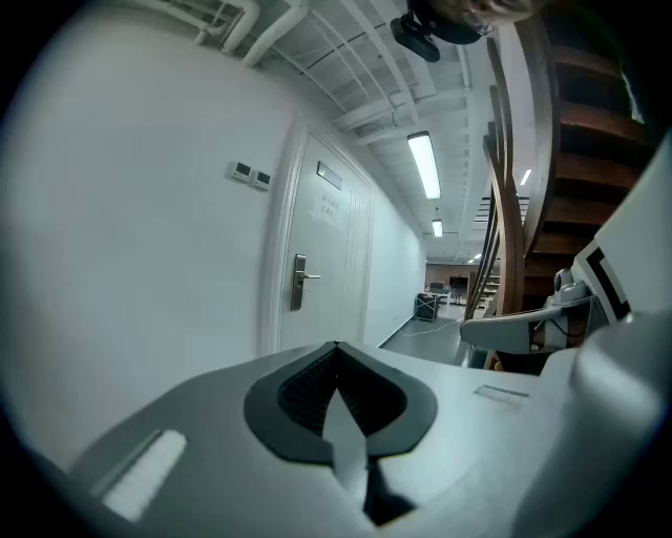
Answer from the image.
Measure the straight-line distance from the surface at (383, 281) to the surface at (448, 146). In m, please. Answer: Looks like 1.82m.
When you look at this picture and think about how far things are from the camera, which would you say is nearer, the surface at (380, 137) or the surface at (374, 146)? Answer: The surface at (380, 137).
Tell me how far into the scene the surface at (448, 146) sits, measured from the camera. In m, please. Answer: Depth: 1.31m.
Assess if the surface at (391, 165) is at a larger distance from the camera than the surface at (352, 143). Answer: yes
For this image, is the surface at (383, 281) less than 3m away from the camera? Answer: yes
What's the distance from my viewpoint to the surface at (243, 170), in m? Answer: That's 0.61m.
